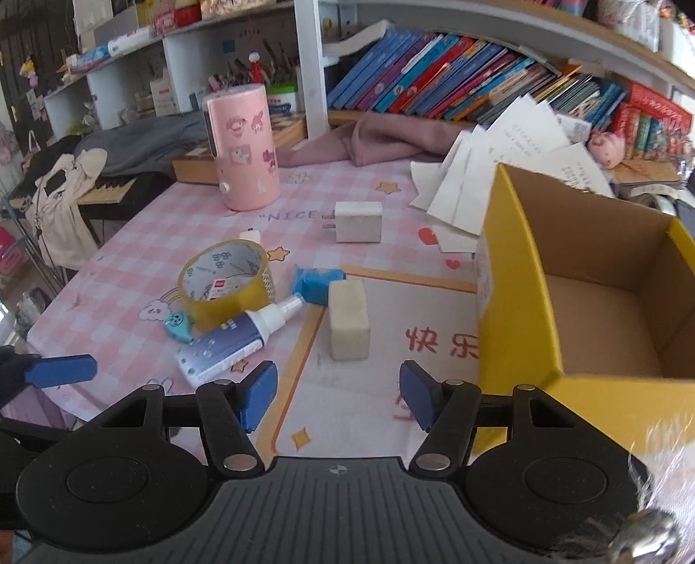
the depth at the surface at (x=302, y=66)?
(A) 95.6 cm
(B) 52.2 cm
B
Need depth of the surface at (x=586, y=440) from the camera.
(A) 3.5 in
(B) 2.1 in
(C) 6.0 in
B
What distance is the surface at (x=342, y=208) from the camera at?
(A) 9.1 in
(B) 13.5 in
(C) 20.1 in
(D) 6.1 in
B
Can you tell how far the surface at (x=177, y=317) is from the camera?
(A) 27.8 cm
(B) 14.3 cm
A
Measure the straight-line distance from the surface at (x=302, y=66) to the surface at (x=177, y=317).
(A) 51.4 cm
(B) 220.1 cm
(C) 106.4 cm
A
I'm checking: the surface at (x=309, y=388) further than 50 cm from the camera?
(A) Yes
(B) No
B
